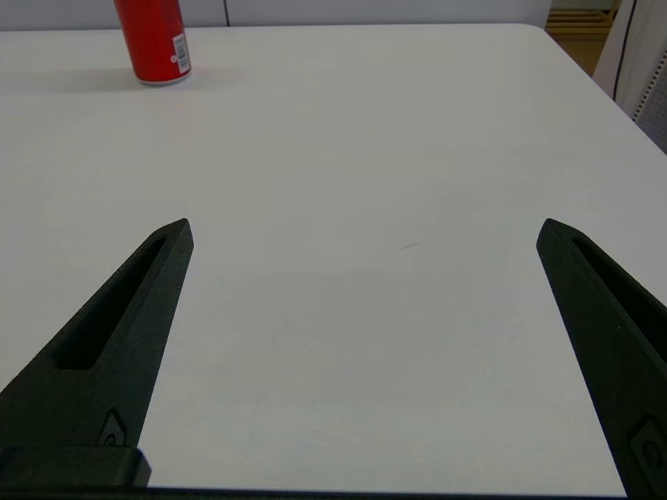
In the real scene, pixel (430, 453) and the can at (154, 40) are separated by 17 inches, point to point.
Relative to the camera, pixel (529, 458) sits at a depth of 9 inches.
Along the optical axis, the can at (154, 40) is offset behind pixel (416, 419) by 8 inches.
